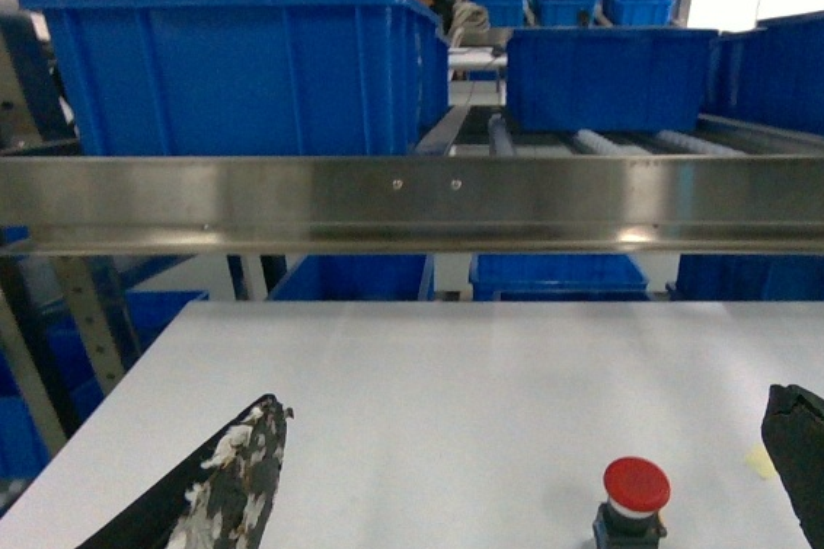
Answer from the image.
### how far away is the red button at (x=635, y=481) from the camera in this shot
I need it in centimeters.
34.0

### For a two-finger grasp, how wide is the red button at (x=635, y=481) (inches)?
1.5

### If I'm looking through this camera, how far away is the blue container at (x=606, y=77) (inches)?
39.5

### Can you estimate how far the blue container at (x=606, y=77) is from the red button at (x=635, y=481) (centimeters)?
81.7

